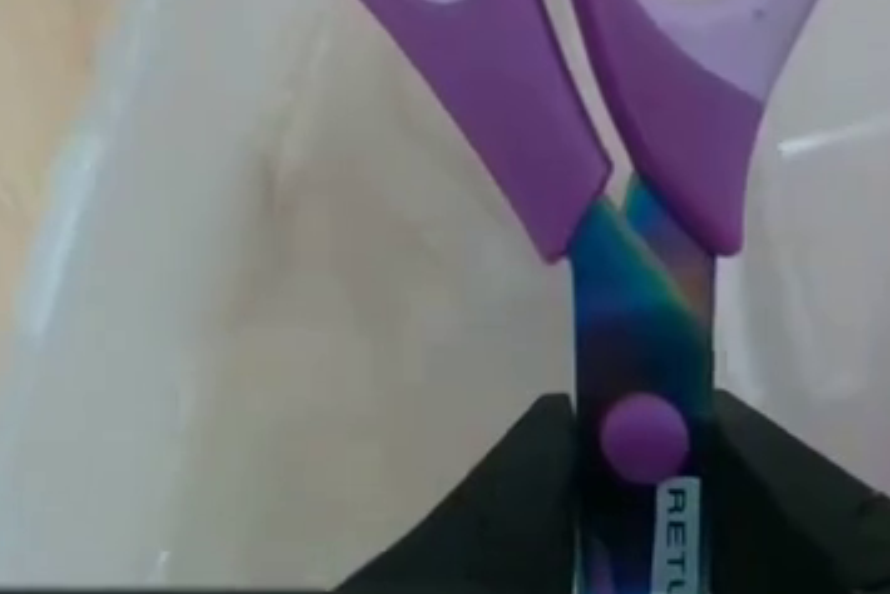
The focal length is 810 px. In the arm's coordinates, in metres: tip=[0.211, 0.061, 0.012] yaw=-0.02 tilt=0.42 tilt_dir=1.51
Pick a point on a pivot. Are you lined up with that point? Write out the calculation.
Pivot: at (638, 434)
Where the gripper would land: (630, 422)
Error right in the picture ~ -0.002 m
Error up in the picture ~ 0.002 m
Picture right, in the arm's axes = (cos(yaw), sin(yaw)) = (cos(-0.02), sin(-0.02)) = (1.000, -0.020)
Picture up, in the arm's axes = (-sin(yaw), cos(yaw)) = (0.020, 1.000)
Move = error right * picture right + error up * picture up = -0.002 * (1.000, -0.020) + 0.002 * (0.020, 1.000) = (-0.002, 0.002) m
Target = tip + move = (0.211, 0.061) + (-0.002, 0.002) = (0.209, 0.063) m
Distance to move = sqrt((-0.002)**2 + 0.002**2) = 0.003 m
Lined up (within 0.02 m)? 0.003 < 0.02, so yes
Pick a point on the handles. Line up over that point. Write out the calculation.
Handles: at (492, 41)
Where the gripper would land: (630, 422)
Error right in the picture ~ -0.017 m
Error up in the picture ~ 0.043 m
Picture right, in the arm's axes = (cos(yaw), sin(yaw)) = (cos(-0.02), sin(-0.02)) = (1.000, -0.020)
Picture up, in the arm's axes = (-sin(yaw), cos(yaw)) = (0.020, 1.000)
Move = error right * picture right + error up * picture up = -0.017 * (1.000, -0.020) + 0.043 * (0.020, 1.000) = (-0.016, 0.043) m
Target = tip + move = (0.211, 0.061) + (-0.016, 0.043) = (0.195, 0.104) m
Distance to move = sqrt((-0.016)**2 + 0.043**2) = 0.046 m
Lined up before the move (within 0.02 m)? 0.046 >= 0.02, so no
